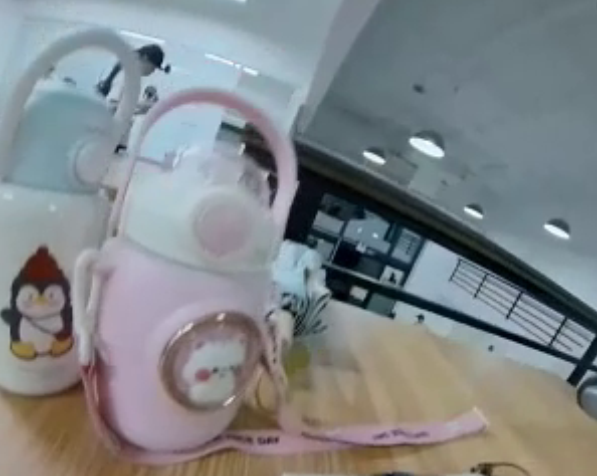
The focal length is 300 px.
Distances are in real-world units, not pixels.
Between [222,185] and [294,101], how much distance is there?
5442 millimetres

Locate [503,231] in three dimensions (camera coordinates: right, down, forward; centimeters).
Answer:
(422.9, -33.9, 552.4)

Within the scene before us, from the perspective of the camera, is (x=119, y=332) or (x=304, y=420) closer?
(x=119, y=332)

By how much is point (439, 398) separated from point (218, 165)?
1.210 feet

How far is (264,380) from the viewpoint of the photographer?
273 mm

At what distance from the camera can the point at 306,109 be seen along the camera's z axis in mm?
5394

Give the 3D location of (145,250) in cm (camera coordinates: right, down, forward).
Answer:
(-7.0, 0.3, 14.2)

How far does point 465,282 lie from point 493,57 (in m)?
4.114

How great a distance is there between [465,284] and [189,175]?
635.8cm

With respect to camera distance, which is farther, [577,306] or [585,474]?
[577,306]

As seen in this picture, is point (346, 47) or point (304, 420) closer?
point (304, 420)

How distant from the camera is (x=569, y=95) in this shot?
2.714 meters

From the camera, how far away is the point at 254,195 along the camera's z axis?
0.532ft

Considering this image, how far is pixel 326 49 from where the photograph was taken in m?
2.786

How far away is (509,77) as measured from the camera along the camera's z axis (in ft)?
10.473

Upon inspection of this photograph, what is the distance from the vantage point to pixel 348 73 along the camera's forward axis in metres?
5.357

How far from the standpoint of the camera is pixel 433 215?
71.5 centimetres

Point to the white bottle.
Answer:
[37,302]
